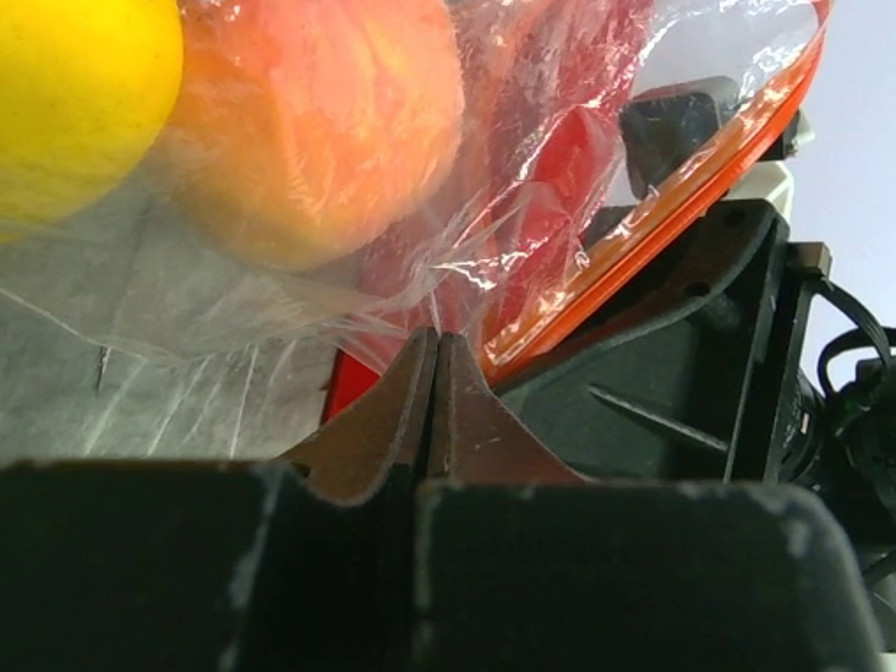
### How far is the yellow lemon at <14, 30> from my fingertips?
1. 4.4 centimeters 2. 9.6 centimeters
2

